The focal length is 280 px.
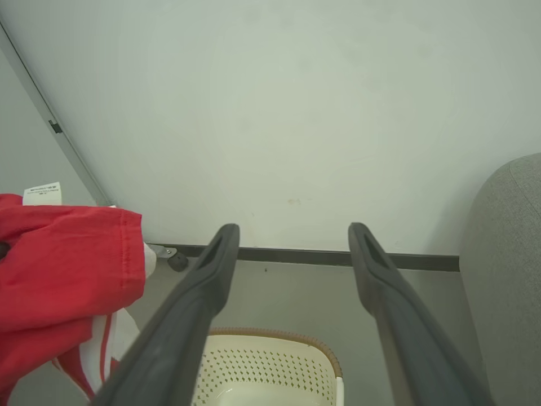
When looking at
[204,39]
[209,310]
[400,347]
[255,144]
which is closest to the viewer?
[400,347]

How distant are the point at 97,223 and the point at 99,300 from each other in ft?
0.21

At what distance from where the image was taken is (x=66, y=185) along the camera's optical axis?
823 mm

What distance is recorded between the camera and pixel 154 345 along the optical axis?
63 millimetres

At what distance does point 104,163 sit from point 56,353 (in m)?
0.77

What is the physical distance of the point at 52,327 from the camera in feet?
0.64

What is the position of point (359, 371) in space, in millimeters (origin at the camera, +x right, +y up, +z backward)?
(167, -319, -487)

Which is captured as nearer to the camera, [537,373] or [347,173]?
[537,373]

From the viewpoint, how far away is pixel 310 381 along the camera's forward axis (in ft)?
1.51

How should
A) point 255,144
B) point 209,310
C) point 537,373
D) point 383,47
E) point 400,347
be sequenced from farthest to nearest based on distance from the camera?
1. point 255,144
2. point 383,47
3. point 537,373
4. point 209,310
5. point 400,347

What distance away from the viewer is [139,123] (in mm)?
725

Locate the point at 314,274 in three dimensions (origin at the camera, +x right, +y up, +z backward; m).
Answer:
(0.119, -0.190, -0.728)

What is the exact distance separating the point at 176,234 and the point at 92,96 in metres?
0.42

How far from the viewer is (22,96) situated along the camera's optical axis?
75.9 centimetres

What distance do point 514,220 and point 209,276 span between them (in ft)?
1.26

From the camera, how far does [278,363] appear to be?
1.553 ft

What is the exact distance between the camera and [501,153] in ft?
1.43

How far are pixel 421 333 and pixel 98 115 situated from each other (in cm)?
87.9

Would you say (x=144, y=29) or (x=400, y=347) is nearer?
(x=400, y=347)

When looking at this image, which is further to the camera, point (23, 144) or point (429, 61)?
point (23, 144)

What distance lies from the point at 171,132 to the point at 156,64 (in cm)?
14.4

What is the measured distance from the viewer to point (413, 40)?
0.41 m

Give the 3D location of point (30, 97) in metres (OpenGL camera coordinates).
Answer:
(-0.608, 0.266, -0.774)
